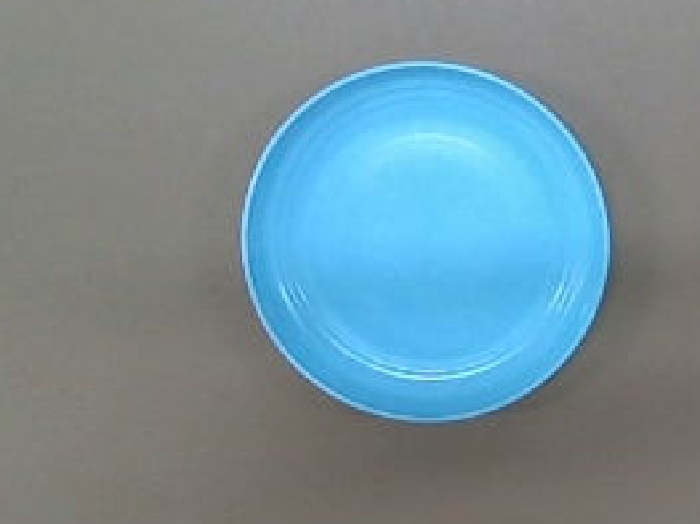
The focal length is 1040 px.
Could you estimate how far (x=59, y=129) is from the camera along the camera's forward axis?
0.600 meters

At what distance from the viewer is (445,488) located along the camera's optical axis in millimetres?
607

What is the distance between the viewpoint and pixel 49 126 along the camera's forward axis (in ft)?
1.971

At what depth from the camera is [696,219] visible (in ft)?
1.819

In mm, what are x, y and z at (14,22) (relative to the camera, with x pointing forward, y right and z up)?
(592, -178, 130)

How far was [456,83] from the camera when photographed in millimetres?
545

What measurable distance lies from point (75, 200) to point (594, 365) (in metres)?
0.306

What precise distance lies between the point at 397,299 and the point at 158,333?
14.0cm

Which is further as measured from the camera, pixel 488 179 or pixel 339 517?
pixel 339 517

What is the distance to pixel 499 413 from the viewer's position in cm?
59.3

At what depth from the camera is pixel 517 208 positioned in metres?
0.562

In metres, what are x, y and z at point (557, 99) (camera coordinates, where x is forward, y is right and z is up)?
(0.554, 0.114, 0.089)

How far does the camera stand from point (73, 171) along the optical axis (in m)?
0.604

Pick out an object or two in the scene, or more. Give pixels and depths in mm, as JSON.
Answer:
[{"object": "blue plate", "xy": [424, 238], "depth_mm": 573}]

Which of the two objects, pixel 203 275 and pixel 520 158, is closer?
pixel 520 158

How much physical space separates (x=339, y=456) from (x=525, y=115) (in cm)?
22.6

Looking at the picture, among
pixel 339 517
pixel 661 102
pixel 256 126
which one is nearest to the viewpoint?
pixel 661 102

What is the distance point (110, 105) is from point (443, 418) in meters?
0.251
